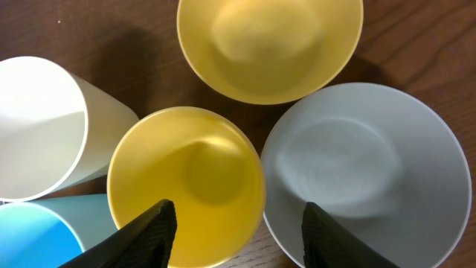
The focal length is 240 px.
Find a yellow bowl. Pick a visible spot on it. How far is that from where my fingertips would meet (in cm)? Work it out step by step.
Where the fingertips would meet: pixel (235, 221), depth ≈ 9.5 cm
Yellow bowl: pixel (186, 159), depth ≈ 16.9 cm
Ahead = object depth - fingertip depth = 16.9 - 9.5 = 7.4 cm
Right of the fingertips ≈ -3.4 cm
Down from the fingertips ≈ -1.6 cm
Straight-line distance = √(ahead² + right² + down²) = √(7.4² + (-3.4)² + (-1.6)²) = 8.3 cm
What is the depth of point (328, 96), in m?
0.155
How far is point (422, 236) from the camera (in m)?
0.146
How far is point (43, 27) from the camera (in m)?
0.224
